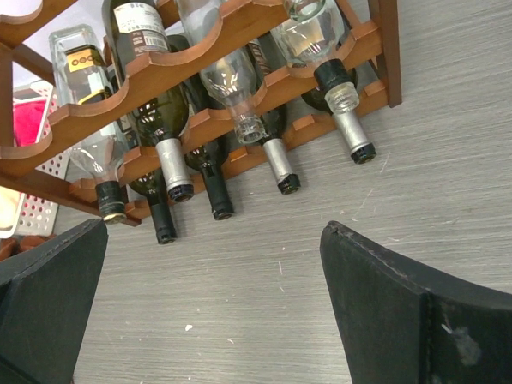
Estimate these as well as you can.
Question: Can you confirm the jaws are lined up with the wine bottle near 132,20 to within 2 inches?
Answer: No.

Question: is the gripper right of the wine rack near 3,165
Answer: Yes.

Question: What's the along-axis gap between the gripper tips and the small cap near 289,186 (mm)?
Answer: 212 millimetres.

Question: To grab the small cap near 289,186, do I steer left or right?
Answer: Right.

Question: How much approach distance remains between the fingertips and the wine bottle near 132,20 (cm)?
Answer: 35.7 centimetres.

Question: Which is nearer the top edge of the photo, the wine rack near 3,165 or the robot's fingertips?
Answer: The wine rack near 3,165.

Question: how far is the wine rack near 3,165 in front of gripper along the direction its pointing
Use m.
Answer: 0.179 metres.

